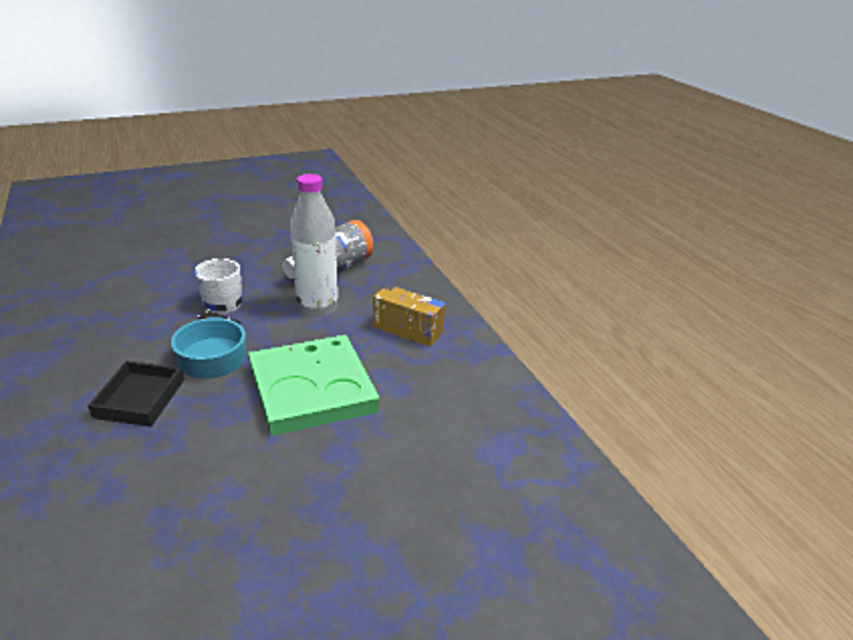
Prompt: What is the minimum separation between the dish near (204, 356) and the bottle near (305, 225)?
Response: 0.105 m.

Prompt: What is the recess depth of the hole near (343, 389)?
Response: 0.005 m.

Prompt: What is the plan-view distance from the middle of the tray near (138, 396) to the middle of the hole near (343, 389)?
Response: 0.241 m.

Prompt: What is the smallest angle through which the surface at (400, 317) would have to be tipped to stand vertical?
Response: 1°.

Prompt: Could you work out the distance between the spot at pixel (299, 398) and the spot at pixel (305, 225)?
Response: 0.236 m.

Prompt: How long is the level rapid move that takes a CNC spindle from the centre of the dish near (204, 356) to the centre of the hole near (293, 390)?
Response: 0.147 m.

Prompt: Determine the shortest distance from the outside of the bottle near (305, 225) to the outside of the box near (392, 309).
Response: 0.068 m.

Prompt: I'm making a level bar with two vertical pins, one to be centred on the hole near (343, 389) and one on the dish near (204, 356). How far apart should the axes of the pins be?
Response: 0.194 m.

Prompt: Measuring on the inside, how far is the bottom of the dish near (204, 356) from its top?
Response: 0.028 m.

